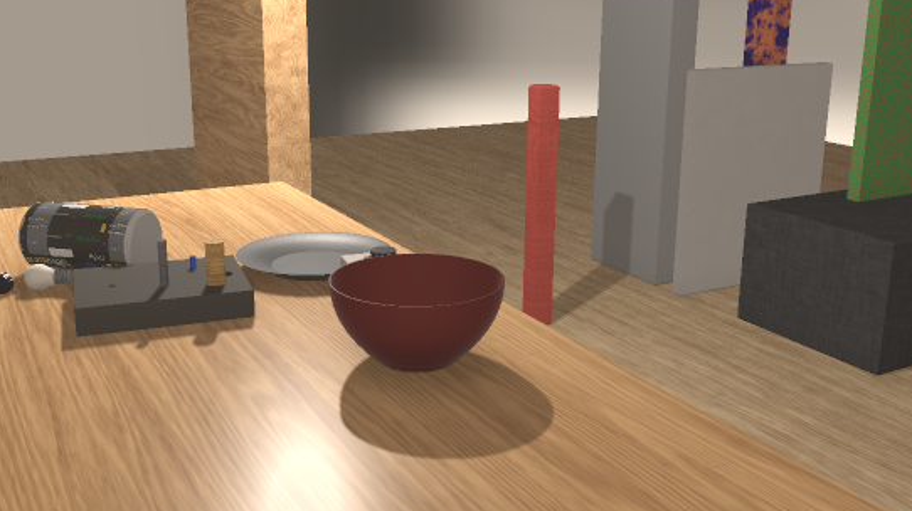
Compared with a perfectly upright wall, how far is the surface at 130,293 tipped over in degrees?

90 degrees

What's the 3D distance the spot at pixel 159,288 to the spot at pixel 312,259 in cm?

19 cm

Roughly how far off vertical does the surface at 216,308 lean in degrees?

0 degrees

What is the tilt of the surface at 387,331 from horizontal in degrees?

71 degrees

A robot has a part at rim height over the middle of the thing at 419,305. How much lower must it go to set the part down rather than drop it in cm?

6 cm

